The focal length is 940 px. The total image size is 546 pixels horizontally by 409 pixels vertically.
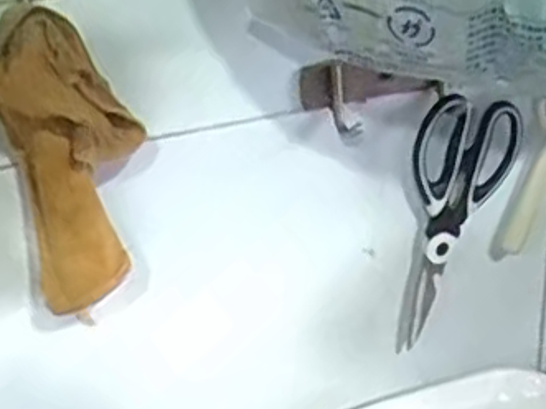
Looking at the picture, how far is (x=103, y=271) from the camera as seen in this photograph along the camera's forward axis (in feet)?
1.72

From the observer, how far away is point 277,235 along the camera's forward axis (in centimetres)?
64.4

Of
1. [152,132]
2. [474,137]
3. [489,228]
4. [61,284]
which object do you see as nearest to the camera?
[61,284]

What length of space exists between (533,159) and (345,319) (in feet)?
0.60

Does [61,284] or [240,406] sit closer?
[61,284]

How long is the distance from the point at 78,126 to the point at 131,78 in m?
0.09

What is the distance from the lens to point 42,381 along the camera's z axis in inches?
24.55

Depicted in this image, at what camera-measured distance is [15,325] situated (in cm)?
59.3

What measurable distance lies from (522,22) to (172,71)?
0.23 m

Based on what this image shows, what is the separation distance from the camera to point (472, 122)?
25.02 inches

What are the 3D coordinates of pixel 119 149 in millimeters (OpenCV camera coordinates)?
(-84, -31, 525)

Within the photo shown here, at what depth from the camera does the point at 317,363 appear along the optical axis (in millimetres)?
699

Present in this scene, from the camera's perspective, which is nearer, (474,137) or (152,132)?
(152,132)

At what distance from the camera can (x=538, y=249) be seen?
2.451 feet

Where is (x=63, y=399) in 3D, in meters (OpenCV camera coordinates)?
(-0.138, 0.130, 0.635)

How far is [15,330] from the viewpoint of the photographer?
594mm

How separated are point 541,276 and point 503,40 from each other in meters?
0.37

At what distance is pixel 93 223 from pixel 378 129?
0.21m

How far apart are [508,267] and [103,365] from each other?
33.1 centimetres

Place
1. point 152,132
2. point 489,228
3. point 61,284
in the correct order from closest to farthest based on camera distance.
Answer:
point 61,284 < point 152,132 < point 489,228

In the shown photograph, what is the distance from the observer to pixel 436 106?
0.63 m

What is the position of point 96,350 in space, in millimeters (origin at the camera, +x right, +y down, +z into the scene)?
(-115, 96, 628)

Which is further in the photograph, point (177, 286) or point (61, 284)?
point (177, 286)
